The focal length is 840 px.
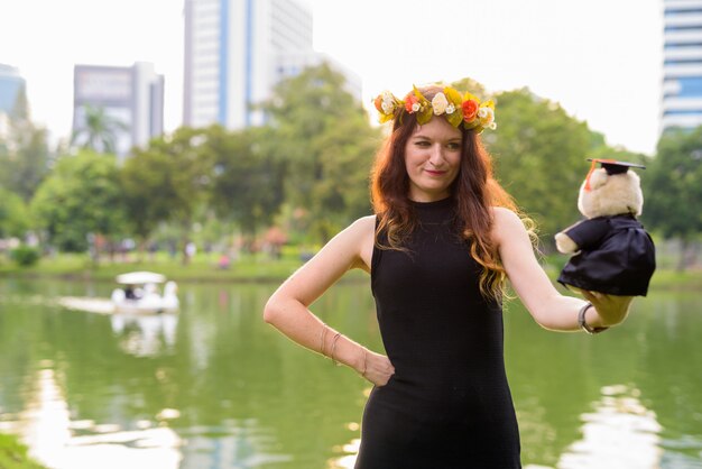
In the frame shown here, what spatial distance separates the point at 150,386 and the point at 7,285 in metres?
25.9

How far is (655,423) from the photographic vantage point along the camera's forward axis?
7406 millimetres

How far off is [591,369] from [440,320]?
9284mm

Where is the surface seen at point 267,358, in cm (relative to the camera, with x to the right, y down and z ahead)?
(-117, 173, 1166)

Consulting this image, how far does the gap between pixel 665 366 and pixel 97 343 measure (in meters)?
8.66

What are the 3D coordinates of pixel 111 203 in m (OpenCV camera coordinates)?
(-12.23, -1.58, 42.69)

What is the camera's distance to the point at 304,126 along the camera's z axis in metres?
41.5

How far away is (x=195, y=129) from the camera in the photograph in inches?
1684

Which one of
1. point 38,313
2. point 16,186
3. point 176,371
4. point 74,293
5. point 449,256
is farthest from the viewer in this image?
point 16,186

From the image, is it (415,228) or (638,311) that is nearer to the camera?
(415,228)

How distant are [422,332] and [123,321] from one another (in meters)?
16.8

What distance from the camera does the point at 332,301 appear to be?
23625mm

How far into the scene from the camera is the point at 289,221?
58.9 meters

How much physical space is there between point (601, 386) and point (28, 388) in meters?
6.35

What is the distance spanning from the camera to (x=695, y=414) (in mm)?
7871

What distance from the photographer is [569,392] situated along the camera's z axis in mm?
9078

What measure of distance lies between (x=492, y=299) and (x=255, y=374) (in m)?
8.45

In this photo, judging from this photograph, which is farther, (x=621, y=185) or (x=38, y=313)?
(x=38, y=313)

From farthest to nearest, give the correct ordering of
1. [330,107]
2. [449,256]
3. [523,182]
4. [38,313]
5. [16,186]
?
[16,186] → [330,107] → [523,182] → [38,313] → [449,256]

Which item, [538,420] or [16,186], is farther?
[16,186]

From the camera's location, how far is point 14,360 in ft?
37.4

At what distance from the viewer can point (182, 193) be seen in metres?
41.4

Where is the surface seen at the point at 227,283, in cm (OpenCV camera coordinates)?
(-522, 206, 3522)
